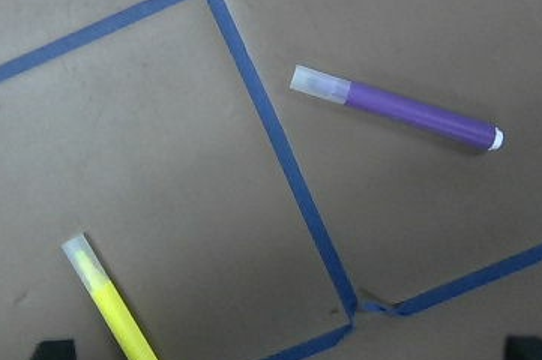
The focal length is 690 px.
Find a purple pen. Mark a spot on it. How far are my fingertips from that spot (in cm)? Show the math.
Where the fingertips would meet: pixel (293, 345), depth ~ 16.0 cm
Purple pen: pixel (481, 134), depth ~ 42.0 cm
Forward = object depth - fingertip depth = 42.0 - 16.0 = 26.0 cm
Right of the fingertips ~ 13.3 cm
Down from the fingertips ~ -3.3 cm
Total distance = sqrt(forward**2 + right**2 + down**2) = sqrt(26.0**2 + 13.3**2 + (-3.3)**2) = 29.4 cm
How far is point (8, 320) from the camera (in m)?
0.449
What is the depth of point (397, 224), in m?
0.435
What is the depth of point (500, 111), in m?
0.429
